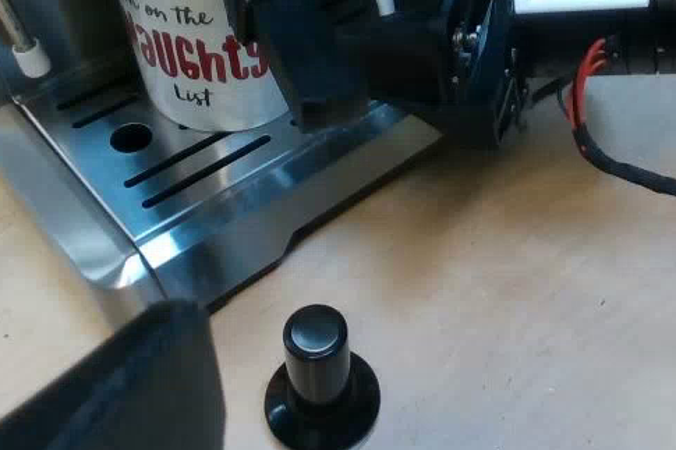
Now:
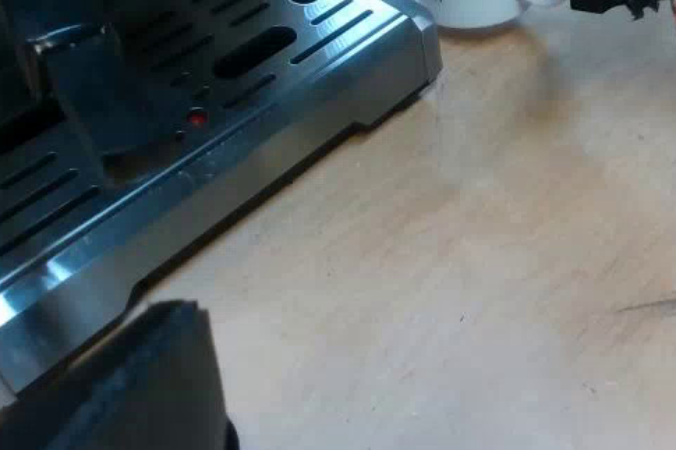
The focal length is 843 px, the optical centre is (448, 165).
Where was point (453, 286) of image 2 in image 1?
[595, 272]
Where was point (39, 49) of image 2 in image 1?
out of view
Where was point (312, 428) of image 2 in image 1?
[446, 395]
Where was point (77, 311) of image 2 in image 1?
[236, 254]
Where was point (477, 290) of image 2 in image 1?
[619, 280]
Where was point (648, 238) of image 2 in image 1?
out of view
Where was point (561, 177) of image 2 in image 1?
out of view
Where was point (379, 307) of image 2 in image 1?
[519, 284]
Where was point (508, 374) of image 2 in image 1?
[646, 368]
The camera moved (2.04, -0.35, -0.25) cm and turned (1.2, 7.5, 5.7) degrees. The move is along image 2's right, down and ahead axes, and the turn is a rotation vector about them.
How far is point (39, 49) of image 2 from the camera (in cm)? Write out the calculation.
In image 1: out of view, so can't triangulate
Estimated depth ~ 23.9 cm
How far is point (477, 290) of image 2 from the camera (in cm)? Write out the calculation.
In image 1: (619, 280)
Lens distortion: small
With the camera's turn undone = (619, 280) rotated by (-1.2, -7.5, -5.7) degrees = (518, 284)
Disparity in x = 518 - 477 = 41 px
Pixels from centre = 518 - 448 = 70 px
Depth = (focal length * move right - pixels from centre * move ahead) / disparity = (843 * 2.04 - 70 * (-0.25)) / 41 = (1719.72 - (-17.5)) / 41 = 1737.22 / 41 = 42.4 cm
